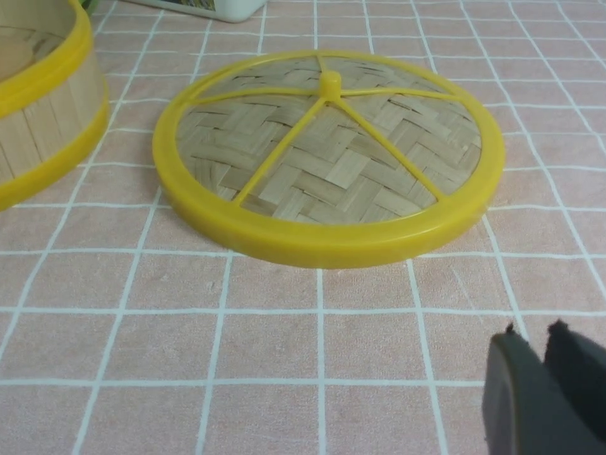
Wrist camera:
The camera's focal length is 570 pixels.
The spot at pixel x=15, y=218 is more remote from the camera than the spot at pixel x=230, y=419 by 0.096 m.
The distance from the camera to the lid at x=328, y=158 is 0.328 m.
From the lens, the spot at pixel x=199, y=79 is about 0.423 m away.
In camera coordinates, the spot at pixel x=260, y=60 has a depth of 0.441 m.
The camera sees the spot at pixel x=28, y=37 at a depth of 0.438 m.
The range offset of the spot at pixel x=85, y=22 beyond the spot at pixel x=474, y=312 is 0.090 m.
